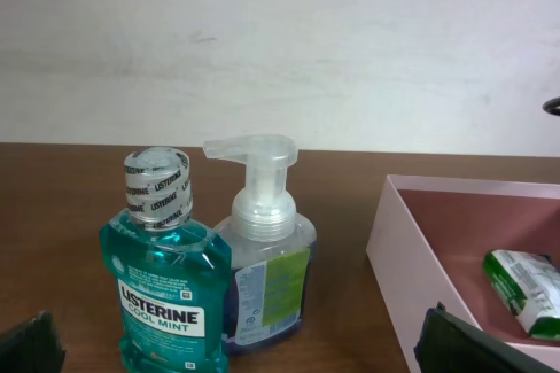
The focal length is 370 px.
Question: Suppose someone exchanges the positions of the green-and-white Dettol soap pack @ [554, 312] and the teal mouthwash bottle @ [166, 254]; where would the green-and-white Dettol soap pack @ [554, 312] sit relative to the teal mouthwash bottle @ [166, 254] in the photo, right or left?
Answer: Left

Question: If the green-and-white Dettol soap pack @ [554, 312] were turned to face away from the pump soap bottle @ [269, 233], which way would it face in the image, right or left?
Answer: Right

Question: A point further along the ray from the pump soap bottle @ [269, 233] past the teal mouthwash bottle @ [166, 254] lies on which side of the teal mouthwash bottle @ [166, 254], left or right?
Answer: Left

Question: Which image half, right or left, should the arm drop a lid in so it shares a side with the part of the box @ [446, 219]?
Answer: Right

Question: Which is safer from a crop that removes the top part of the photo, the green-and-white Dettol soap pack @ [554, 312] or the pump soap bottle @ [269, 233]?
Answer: The green-and-white Dettol soap pack

